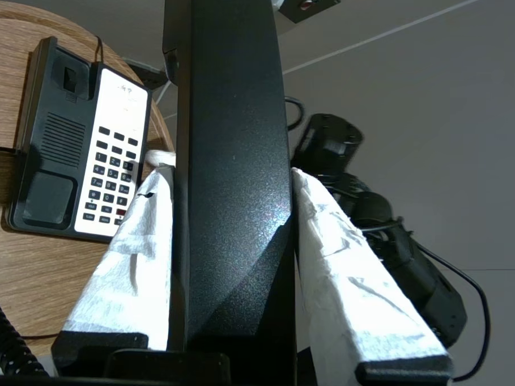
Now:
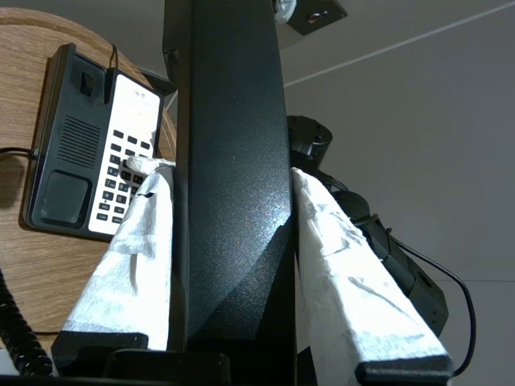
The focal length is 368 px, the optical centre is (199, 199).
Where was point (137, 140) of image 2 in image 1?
[124, 137]
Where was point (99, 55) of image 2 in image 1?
[84, 49]
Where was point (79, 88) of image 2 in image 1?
[62, 84]
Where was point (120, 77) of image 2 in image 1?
[105, 71]
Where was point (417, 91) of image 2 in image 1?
[412, 78]
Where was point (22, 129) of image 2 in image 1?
[4, 128]
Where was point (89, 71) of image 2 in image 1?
[72, 65]
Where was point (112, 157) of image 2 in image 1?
[98, 155]
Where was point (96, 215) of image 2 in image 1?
[82, 215]
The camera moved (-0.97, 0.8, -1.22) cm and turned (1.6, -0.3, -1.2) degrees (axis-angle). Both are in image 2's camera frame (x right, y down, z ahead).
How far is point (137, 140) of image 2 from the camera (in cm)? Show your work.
Match in image 1: (124, 137)
Lens distortion: small
Corrected for the turn = (124, 137) rotated by (-1.6, 0.3, 1.2) degrees = (128, 146)
Parallax in x = 128 − 137 = -9 px, too small to triangulate
Estimated depth ≈ 49.4 cm
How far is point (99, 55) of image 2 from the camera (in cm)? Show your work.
Match in image 1: (84, 49)
Lens distortion: small
Corrected for the turn = (84, 49) rotated by (-1.6, 0.3, 1.2) degrees = (90, 59)
Parallax in x = 90 − 99 = -9 px, too small to triangulate
Estimated depth ≈ 50.7 cm
